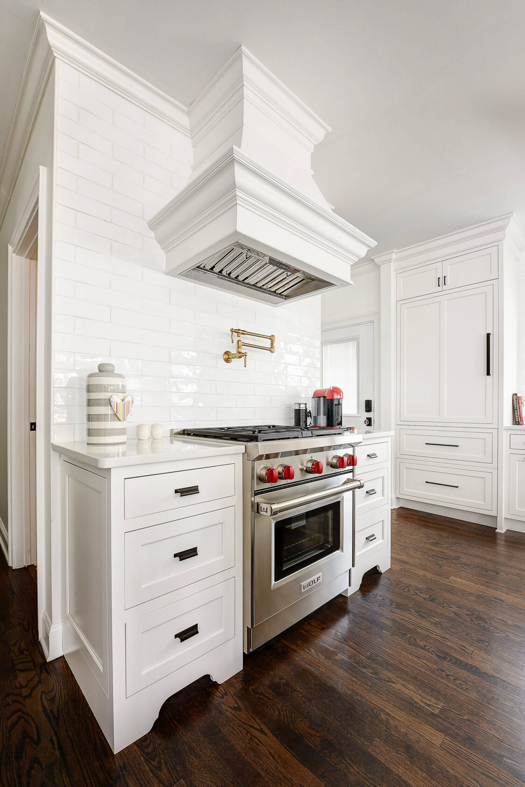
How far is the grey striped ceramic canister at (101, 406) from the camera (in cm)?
144.5
